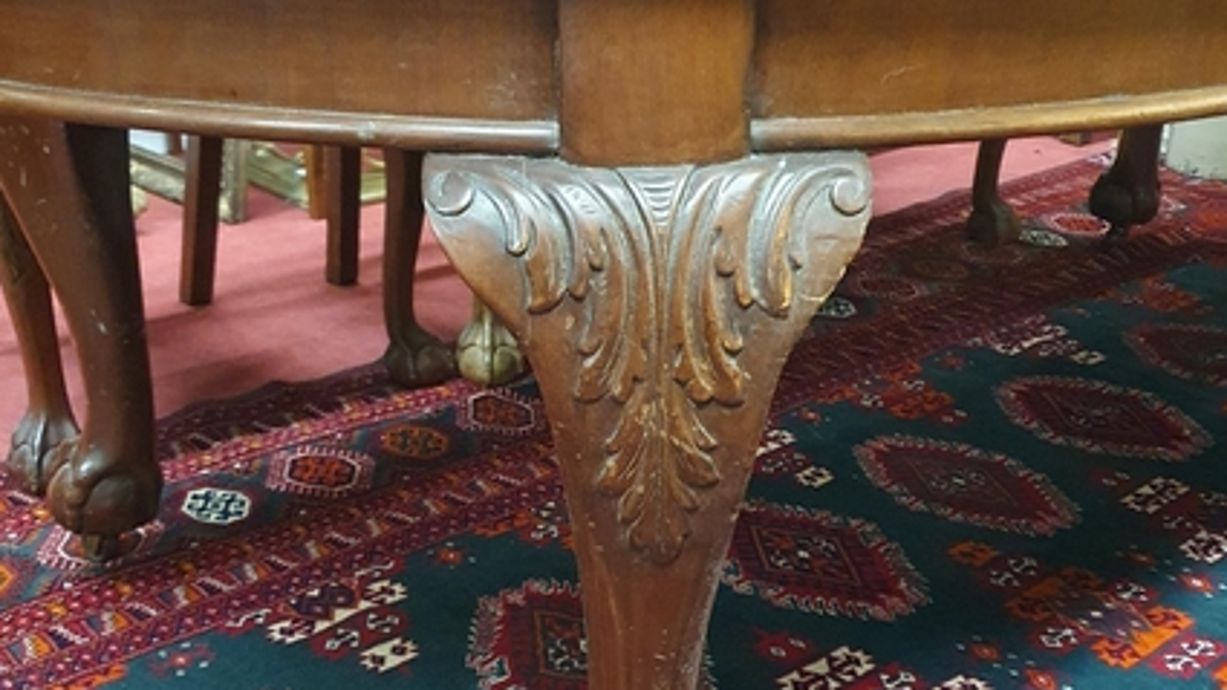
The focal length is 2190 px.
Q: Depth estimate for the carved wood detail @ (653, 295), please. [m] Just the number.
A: 1.34
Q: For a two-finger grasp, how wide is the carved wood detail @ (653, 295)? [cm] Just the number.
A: 23
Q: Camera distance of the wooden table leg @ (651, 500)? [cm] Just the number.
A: 139
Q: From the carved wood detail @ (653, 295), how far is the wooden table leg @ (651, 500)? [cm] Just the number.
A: 14
